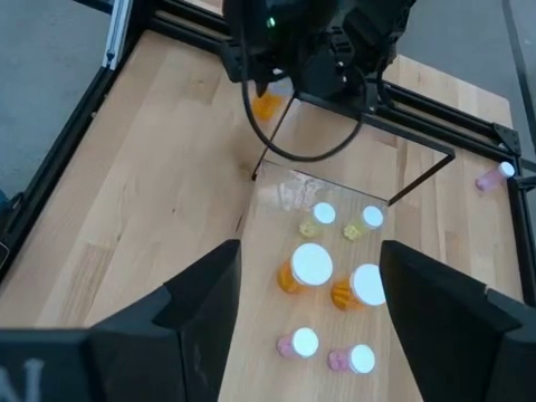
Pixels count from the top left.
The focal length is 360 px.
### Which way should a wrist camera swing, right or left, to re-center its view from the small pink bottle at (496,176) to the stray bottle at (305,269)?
Left.

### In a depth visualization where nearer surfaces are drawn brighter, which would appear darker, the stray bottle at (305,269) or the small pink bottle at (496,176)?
The small pink bottle.

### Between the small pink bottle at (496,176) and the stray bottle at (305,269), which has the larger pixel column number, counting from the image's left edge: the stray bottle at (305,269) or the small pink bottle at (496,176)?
The small pink bottle.

